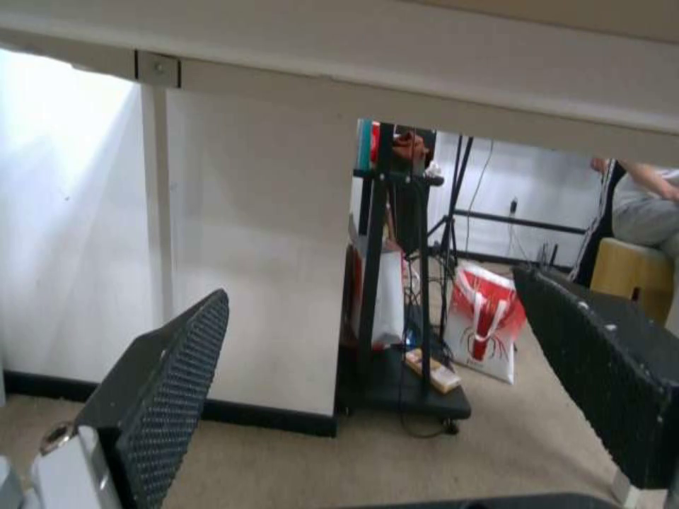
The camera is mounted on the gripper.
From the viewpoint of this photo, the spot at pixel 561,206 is 2930 millimeters away.
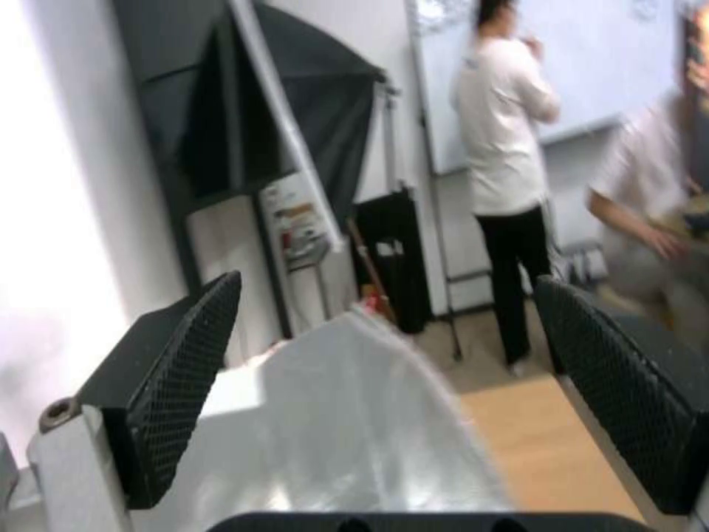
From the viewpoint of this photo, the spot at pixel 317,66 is 1177 millimeters away.
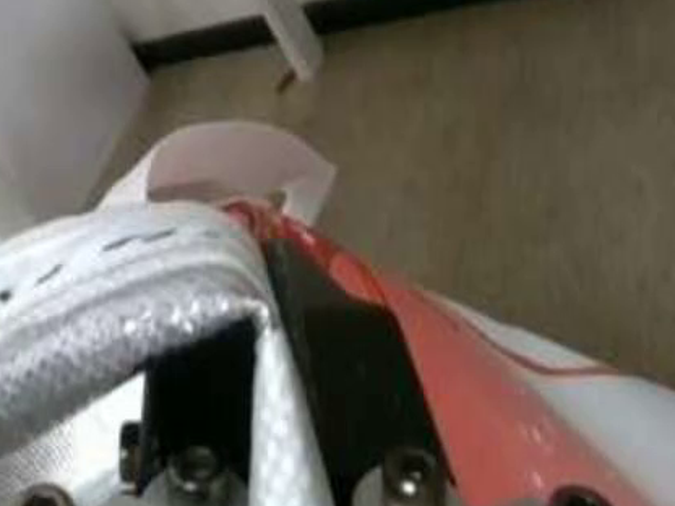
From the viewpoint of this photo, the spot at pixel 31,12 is 1407 millimeters away.
